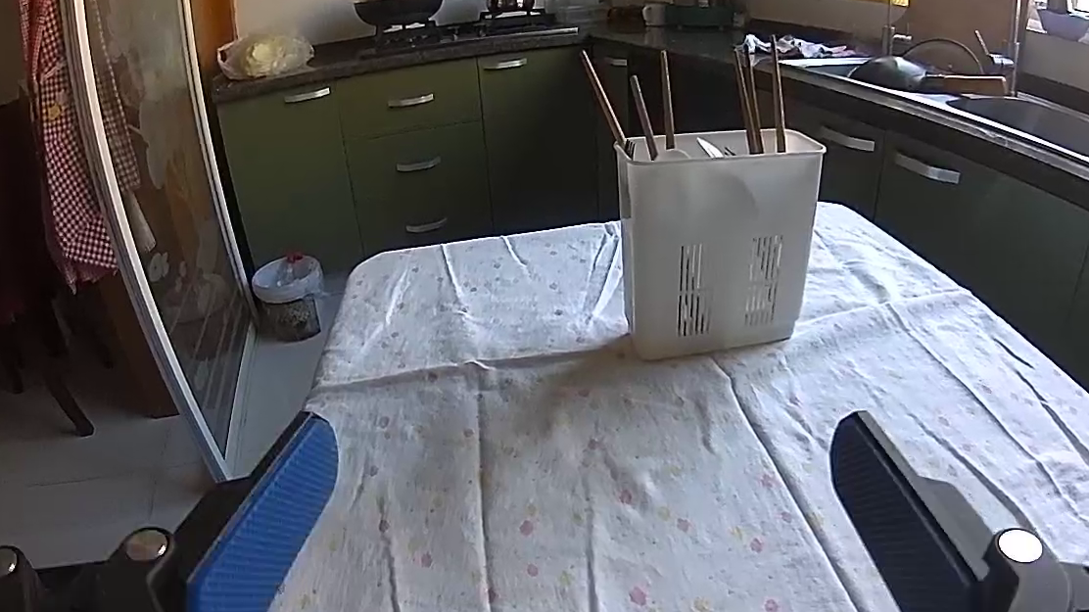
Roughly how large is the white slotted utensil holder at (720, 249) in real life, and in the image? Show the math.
Physical size ≈ 16.4 cm
Edge pixels: (719, 133), (730, 348)
Size in pixels = √((730 − 719)² + (348 − 133)²) = 215 px
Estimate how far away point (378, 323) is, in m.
0.51
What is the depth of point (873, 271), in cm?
54.9
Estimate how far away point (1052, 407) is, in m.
0.34
